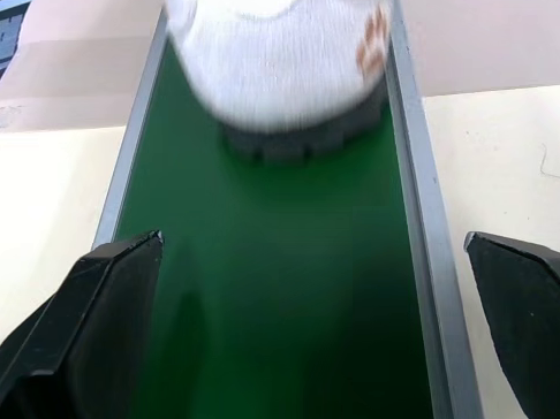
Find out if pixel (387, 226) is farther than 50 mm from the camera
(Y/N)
Y
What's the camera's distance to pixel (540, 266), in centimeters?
7.7 cm
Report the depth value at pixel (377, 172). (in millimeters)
133 mm
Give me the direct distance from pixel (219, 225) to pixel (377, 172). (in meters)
0.048 m
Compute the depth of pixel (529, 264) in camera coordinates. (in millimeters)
80 mm
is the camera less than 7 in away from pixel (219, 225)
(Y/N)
Y
